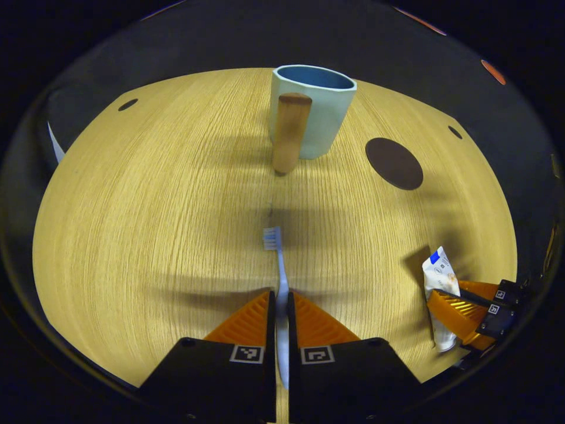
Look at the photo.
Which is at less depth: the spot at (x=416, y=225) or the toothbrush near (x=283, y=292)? The toothbrush near (x=283, y=292).
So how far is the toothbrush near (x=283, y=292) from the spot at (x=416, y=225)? 19.5 centimetres.
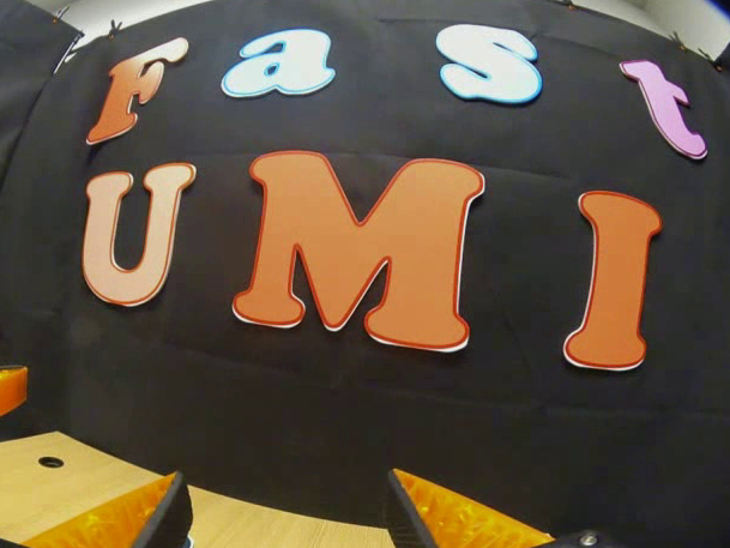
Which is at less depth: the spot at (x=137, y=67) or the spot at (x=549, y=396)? The spot at (x=549, y=396).
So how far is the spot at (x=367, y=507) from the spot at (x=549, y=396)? 36.8 centimetres.
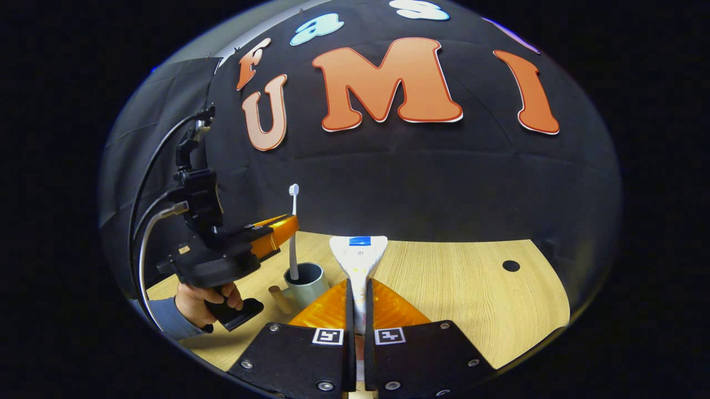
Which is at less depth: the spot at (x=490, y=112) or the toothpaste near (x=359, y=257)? The toothpaste near (x=359, y=257).
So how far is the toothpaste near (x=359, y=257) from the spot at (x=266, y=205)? 70.6 centimetres.
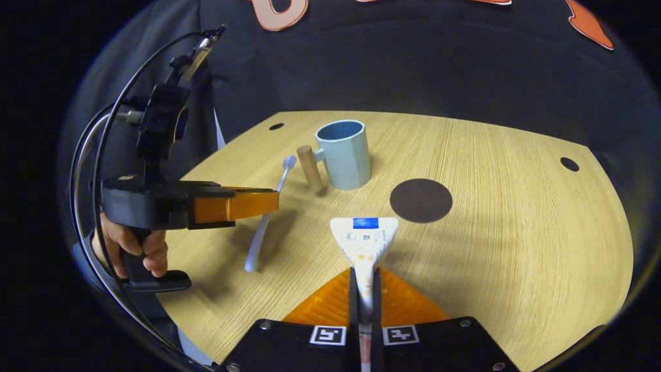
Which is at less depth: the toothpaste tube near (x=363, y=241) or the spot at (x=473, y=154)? The toothpaste tube near (x=363, y=241).
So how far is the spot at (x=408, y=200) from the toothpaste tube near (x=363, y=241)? 16.6 centimetres.
